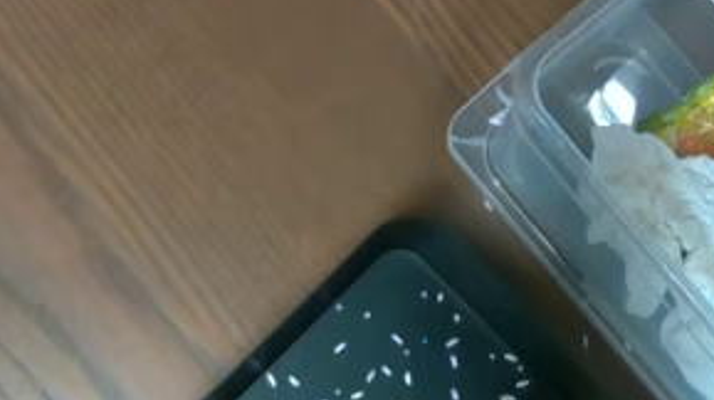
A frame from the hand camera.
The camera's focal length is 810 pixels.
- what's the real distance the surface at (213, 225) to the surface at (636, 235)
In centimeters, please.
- 20.7 cm or so.
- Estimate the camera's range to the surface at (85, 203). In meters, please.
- Looks like 0.406 m.
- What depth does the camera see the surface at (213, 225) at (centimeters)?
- It's roughly 40.9 cm from the lens.
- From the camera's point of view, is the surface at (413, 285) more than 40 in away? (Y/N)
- N
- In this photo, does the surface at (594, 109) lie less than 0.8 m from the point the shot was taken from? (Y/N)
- Y
